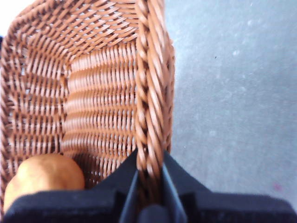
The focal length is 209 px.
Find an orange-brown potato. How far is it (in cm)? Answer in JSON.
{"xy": [44, 176], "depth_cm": 16.5}
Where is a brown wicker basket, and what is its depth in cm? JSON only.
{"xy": [93, 106], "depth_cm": 20.5}
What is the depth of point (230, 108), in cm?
38.2
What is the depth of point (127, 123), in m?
0.175
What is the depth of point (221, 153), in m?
0.352
